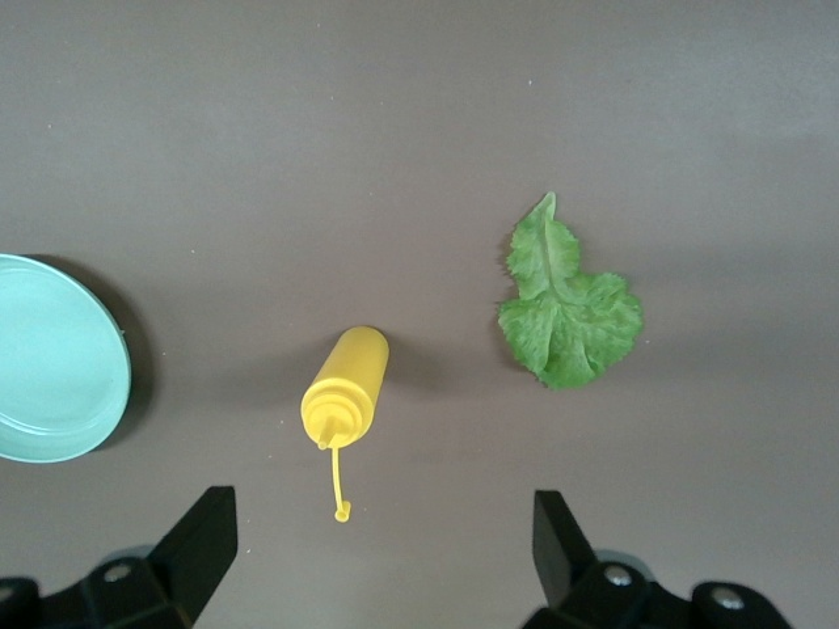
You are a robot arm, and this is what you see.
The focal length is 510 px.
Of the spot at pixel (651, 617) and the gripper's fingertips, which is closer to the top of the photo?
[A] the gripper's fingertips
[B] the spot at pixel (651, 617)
[A]
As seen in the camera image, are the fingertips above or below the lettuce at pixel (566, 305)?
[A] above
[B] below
[B]
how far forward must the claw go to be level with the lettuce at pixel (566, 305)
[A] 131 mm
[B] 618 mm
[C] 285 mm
[C]
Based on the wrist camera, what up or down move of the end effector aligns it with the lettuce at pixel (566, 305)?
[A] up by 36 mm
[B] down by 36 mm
[A]
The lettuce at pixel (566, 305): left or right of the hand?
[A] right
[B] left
[A]
